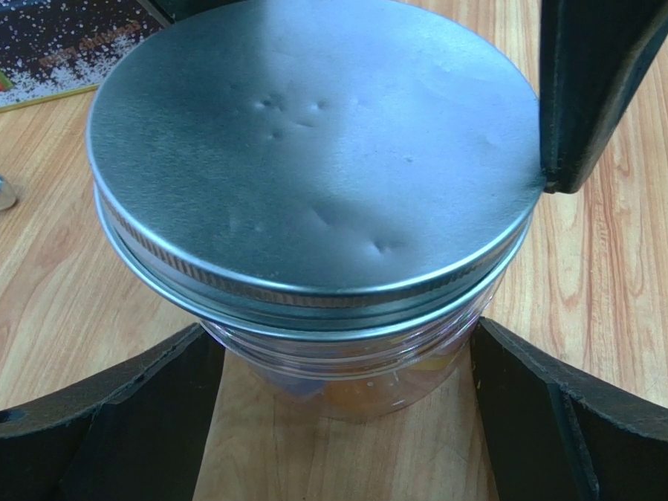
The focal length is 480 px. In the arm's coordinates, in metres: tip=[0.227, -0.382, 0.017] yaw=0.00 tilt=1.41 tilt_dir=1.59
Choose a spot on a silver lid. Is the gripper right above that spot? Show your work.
Silver lid: pixel (314, 158)
Going straight down, the gripper lands at: (347, 333)
Gap right in the image ≈ 0.005 m, ignoring height (the point only appears left of the landing spot because of the viewpoint)
Gap up in the image ≈ -0.003 m
Image right, in the arm's axes = (cos(yaw), sin(yaw)) = (cos(0.00), sin(0.00)) = (1.000, 0.000)
Image up, in the arm's axes = (-sin(yaw), cos(yaw)) = (0.000, 1.000)
Move = gap right · image right + gap up · image up = 0.005 · (1.000, 0.000) + (-0.003) · (0.000, 1.000) = (0.005, -0.003) m
New position = tip + move = (0.227, -0.382) + (0.005, -0.003) = (0.232, -0.385) m
Distance to move = √(0.005² + (-0.003)²) = 0.006 m
Lined up (within 0.02 m)? 0.006 < 0.02, so yes
